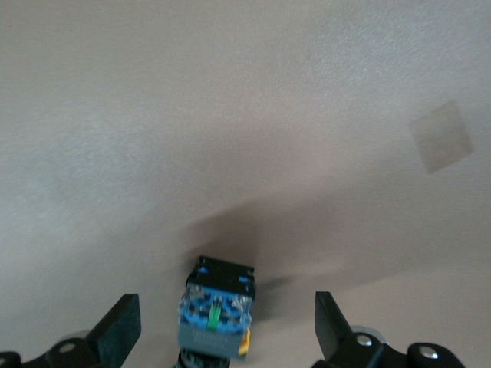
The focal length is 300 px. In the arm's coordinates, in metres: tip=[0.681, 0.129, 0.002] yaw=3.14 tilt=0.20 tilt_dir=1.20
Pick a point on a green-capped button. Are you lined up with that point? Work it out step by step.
Green-capped button: at (215, 316)
Spot straight below the gripper: (229, 299)
Offset right in the image ≈ -0.004 m
Offset up in the image ≈ 0.003 m
Image right, in the arm's axes = (cos(yaw), sin(yaw)) = (cos(3.14), sin(3.14)) = (-1.000, 0.002)
Image up, in the arm's axes = (-sin(yaw), cos(yaw)) = (-0.002, -1.000)
Move = offset right × image right + offset up × image up = -0.004 × (-1.000, 0.002) + 0.003 × (-0.002, -1.000) = (0.004, -0.003) m
Target = tip + move = (0.681, 0.129) + (0.004, -0.003) = (0.685, 0.126) m
Distance to move = √(0.004² + (-0.003)²) = 0.005 m
Lined up (within 0.02 m)? 0.005 < 0.02, so yes
